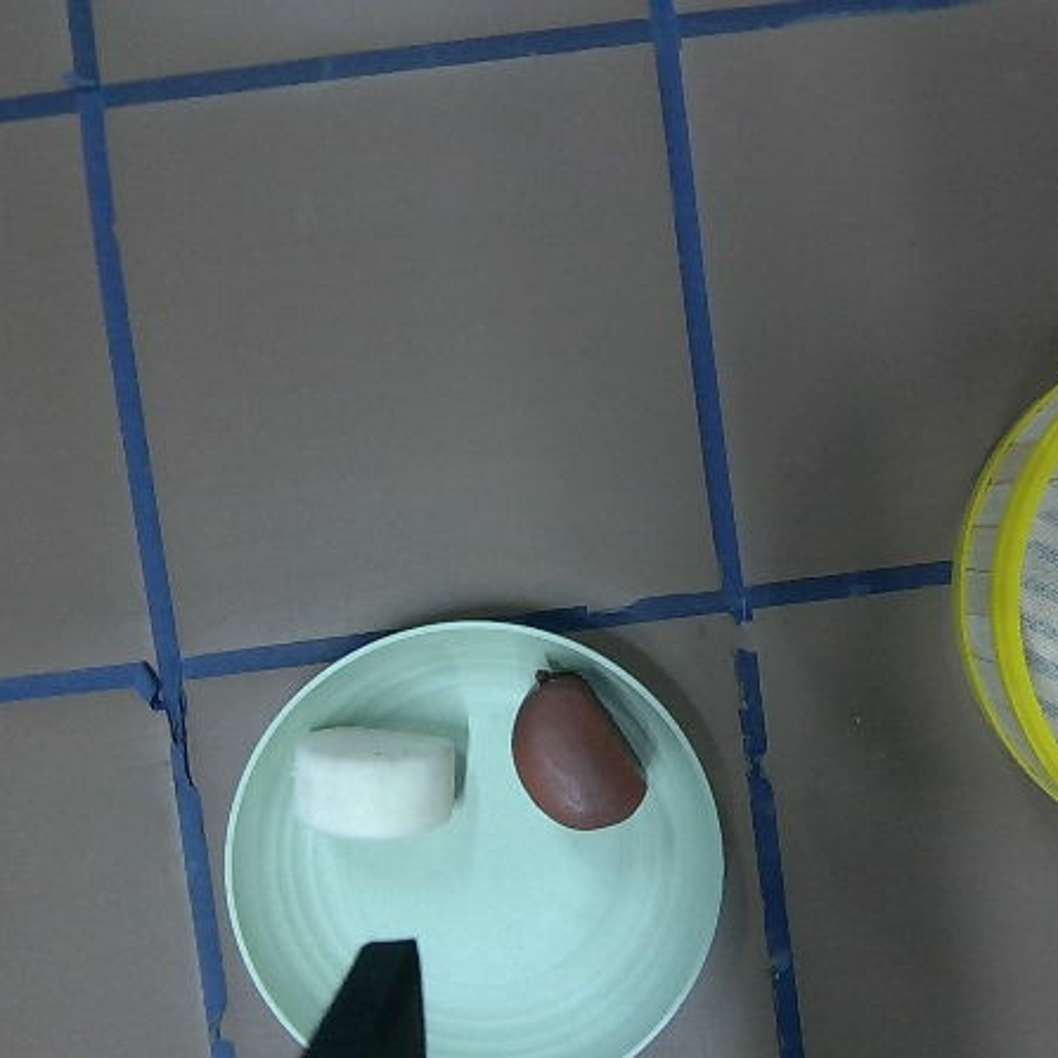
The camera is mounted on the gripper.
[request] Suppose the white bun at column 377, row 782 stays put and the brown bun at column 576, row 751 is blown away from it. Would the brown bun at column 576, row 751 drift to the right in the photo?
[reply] Yes
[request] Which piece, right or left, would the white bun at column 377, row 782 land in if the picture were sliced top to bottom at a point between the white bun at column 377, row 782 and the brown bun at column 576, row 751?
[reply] Left
